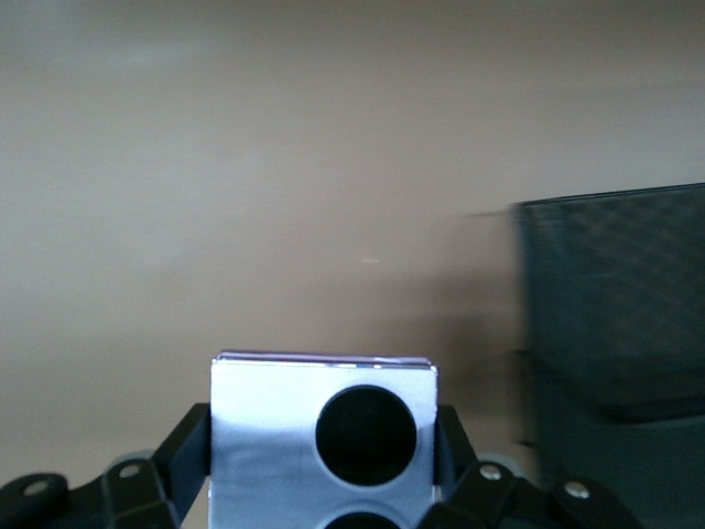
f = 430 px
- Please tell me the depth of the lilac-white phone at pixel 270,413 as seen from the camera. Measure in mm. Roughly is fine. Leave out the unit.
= 138
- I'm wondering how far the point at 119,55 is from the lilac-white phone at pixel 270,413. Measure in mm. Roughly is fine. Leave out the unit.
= 366
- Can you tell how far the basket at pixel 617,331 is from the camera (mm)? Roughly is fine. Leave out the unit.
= 394
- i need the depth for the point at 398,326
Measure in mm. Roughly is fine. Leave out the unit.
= 389
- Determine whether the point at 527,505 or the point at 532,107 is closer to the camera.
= point at 527,505
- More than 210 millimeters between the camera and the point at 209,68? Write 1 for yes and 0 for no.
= 1
